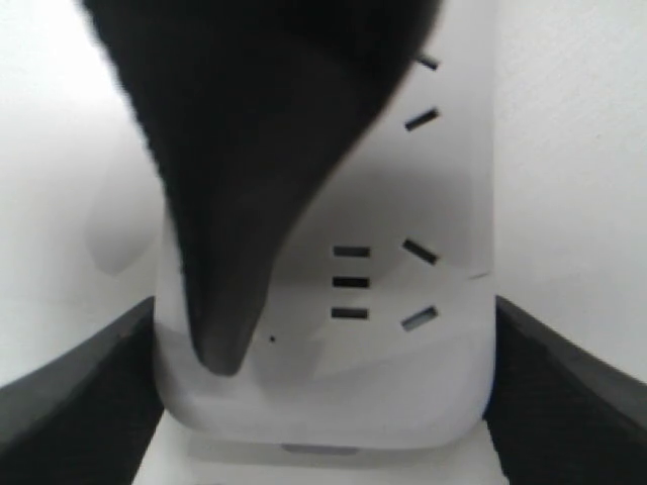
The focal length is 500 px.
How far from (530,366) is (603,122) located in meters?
0.080

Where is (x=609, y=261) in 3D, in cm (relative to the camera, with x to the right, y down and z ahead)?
(7.4, 1.1, 13.0)

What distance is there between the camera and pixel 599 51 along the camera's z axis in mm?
138

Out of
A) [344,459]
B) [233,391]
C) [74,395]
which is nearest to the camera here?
[74,395]

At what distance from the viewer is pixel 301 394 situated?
9.4cm

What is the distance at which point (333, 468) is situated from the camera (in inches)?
4.74

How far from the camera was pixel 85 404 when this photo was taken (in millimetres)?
76

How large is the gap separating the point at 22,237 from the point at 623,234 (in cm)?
15.7

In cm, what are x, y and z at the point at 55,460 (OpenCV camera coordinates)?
(-3.6, 3.3, 6.9)

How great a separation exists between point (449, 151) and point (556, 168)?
4.8 centimetres

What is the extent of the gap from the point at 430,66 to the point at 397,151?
21 mm

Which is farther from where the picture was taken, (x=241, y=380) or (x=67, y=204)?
(x=67, y=204)

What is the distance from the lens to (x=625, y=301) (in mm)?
129

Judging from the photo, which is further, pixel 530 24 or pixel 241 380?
pixel 530 24

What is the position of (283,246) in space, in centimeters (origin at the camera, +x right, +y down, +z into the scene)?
(-0.7, 0.5, 9.8)

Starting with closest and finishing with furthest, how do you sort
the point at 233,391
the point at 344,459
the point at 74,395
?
the point at 74,395
the point at 233,391
the point at 344,459

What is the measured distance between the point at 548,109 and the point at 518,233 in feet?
0.115

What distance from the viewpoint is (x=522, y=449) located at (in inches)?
3.60

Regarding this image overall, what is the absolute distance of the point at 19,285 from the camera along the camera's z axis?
0.130 meters

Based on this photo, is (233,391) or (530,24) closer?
(233,391)

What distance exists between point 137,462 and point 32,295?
59 millimetres

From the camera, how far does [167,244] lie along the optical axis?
0.102 metres

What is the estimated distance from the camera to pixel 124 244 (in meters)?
0.131
